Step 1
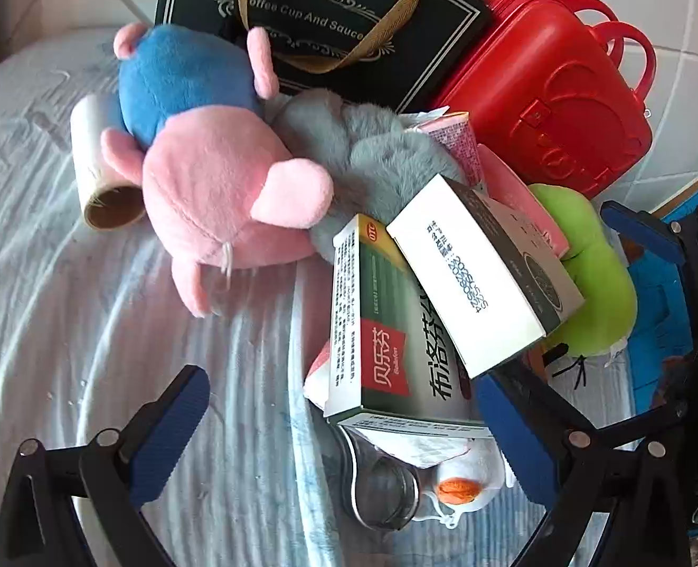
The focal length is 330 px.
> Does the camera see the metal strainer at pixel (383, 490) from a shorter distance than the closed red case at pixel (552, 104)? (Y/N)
Y
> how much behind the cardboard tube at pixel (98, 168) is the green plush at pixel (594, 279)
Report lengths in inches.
How much farther the green plush at pixel (594, 279) is than the cardboard tube at pixel (98, 168) from the camera: 5.0 inches.
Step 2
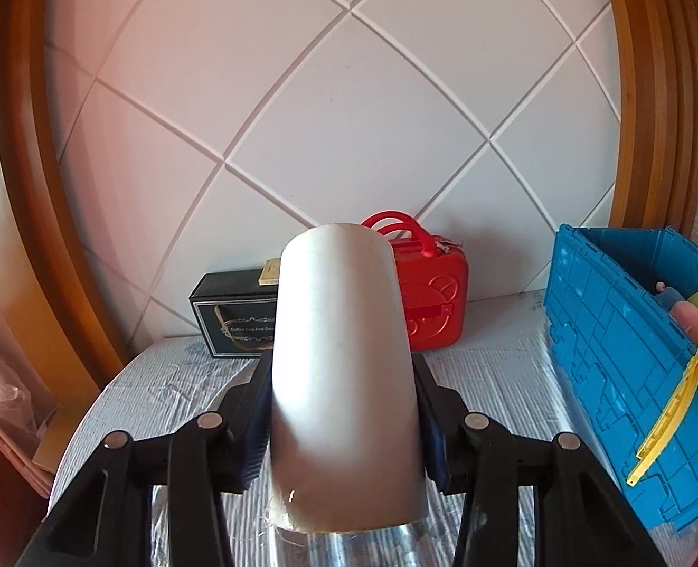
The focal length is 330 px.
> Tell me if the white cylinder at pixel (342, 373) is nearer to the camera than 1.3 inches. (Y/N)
N
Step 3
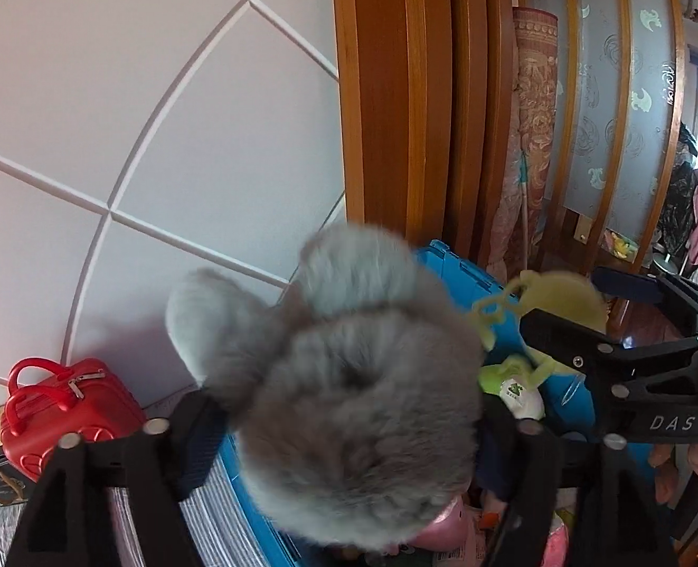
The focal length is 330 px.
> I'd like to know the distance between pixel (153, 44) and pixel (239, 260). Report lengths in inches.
Taking depth into account, pixel (153, 44) and pixel (239, 260) are 17.2 inches apart.
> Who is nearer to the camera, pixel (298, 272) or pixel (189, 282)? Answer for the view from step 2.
Comparing pixel (298, 272) and pixel (189, 282), the smaller distance from the camera belongs to pixel (298, 272).
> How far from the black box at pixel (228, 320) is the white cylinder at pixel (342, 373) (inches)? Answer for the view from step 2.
Measured in 3D, the distance from the white cylinder at pixel (342, 373) to the black box at pixel (228, 320) is 25.8 inches.
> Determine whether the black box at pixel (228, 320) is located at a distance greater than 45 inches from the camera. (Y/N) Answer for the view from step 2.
N
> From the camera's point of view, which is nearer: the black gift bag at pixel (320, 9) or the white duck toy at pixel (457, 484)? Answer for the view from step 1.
Of the two, the black gift bag at pixel (320, 9) and the white duck toy at pixel (457, 484), the one nearest the camera is the white duck toy.
